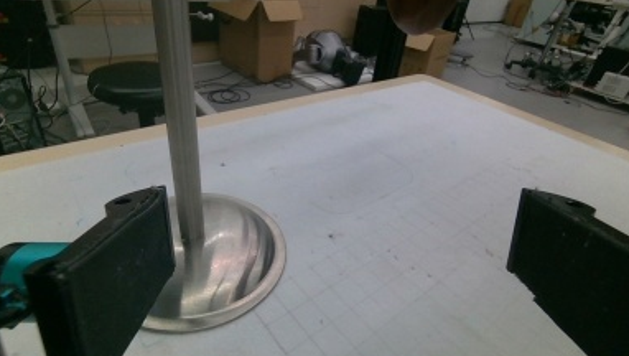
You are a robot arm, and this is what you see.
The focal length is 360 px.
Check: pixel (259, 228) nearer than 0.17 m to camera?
no
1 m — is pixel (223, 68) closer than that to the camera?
no
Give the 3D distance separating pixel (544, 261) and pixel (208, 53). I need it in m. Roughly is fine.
2.9
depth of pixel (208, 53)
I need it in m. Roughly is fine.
2.7
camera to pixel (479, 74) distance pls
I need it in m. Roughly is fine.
3.3
